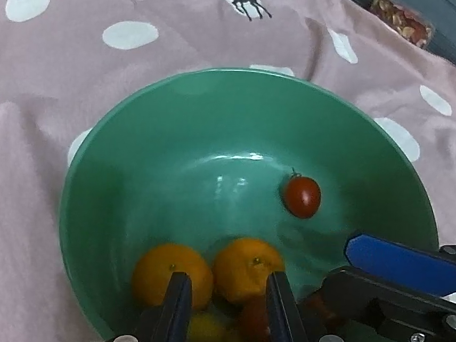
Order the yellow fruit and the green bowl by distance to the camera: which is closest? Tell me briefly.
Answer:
The yellow fruit, I think.
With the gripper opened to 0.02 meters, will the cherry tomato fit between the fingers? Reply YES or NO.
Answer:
NO
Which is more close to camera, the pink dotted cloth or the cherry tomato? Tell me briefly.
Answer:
Going with the cherry tomato.
